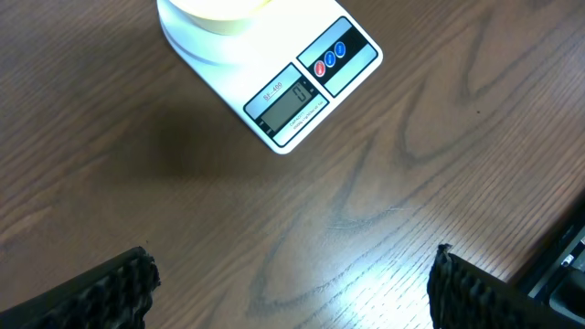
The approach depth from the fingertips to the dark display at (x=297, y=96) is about 0.220 m.
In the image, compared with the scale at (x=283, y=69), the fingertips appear lower.
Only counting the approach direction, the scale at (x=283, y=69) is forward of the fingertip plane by 0.230 m.
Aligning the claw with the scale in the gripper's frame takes 0.011 m to the left and 0.028 m up.
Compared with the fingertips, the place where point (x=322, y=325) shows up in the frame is lower.
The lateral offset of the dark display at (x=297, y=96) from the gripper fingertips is 0.002 m to the right.
